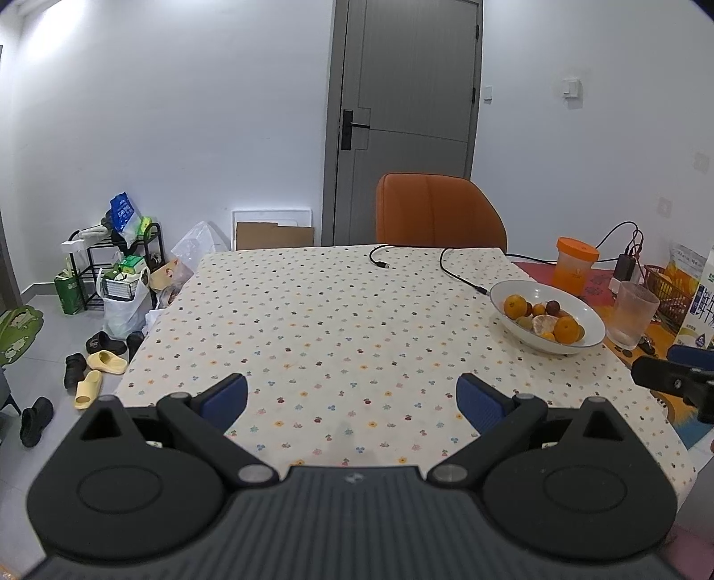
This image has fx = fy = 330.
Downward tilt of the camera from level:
27°
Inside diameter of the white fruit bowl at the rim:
185 mm
